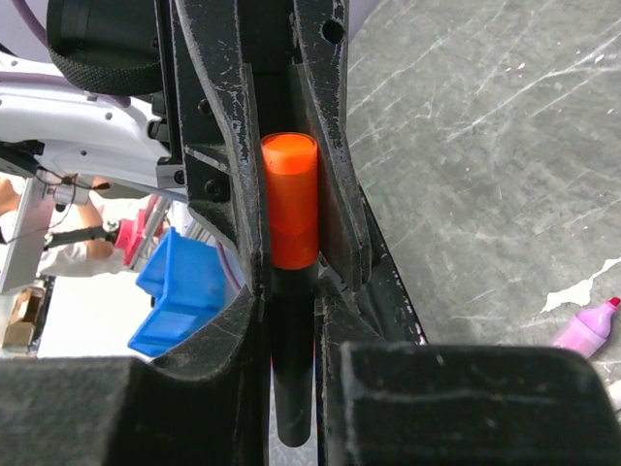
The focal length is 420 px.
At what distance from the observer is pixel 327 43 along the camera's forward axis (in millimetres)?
133

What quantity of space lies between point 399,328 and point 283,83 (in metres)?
0.312

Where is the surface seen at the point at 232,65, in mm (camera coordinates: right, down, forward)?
(-23, -49, 124)

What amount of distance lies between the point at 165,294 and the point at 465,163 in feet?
1.700

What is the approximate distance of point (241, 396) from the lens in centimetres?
6.8

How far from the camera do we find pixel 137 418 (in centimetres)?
3.7

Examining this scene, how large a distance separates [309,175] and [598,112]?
0.995ft

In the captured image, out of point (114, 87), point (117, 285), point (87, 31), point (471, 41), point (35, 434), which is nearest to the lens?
point (35, 434)

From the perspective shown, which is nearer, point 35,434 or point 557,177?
point 35,434

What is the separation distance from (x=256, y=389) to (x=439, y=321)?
0.323 m

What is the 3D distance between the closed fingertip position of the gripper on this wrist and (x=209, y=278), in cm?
65.7

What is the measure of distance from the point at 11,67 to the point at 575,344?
0.456 m

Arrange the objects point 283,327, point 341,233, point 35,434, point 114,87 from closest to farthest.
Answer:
point 35,434 → point 341,233 → point 283,327 → point 114,87

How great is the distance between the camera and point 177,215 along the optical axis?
1219 millimetres

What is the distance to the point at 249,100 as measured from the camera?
0.119 m

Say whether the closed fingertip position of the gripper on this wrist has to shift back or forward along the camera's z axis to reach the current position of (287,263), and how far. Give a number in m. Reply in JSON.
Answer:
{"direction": "back", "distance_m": 0.035}

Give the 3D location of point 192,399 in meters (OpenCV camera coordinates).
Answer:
(-0.013, 0.019, 0.047)

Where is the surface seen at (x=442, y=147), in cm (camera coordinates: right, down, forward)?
(13.6, -8.8, 42.9)

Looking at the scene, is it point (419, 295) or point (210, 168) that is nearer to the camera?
point (210, 168)

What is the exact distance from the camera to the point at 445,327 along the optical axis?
368mm

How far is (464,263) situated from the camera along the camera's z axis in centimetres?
37.1

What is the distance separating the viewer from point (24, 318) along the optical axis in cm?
263.2

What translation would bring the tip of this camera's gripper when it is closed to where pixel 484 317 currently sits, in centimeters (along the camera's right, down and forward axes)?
(14.6, 5.1, 19.2)

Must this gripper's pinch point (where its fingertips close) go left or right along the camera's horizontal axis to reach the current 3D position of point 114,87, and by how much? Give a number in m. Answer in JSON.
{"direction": "left", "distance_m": 0.103}

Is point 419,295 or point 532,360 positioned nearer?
point 532,360

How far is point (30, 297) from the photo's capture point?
271.9 centimetres

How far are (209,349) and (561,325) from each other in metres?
0.290
